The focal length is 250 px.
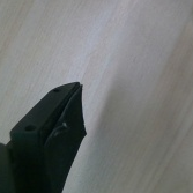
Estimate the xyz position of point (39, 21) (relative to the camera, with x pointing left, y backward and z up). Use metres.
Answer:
(0.031, -0.145, 0.042)

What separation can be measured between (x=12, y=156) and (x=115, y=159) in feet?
0.26

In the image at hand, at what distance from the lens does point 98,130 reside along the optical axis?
14.2cm

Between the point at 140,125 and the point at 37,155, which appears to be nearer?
the point at 37,155

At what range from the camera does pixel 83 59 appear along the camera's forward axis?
142mm

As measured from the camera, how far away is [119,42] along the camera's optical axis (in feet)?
0.45

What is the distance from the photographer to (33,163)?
0.07 m

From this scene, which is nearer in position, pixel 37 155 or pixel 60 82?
pixel 37 155

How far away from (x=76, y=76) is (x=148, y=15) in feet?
0.17

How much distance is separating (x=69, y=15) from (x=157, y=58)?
0.05 metres

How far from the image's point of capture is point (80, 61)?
142 millimetres

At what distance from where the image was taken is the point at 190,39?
132mm

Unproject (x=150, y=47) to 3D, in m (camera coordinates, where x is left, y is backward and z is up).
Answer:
(-0.030, -0.135, 0.027)

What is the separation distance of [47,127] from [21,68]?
81mm

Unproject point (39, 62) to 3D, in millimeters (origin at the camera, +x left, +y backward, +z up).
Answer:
(30, -145, 19)

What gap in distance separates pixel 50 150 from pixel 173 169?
87 millimetres

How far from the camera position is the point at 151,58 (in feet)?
0.45

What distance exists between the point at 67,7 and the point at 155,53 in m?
0.06

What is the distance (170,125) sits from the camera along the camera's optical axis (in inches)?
5.33

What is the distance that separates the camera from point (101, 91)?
141 mm
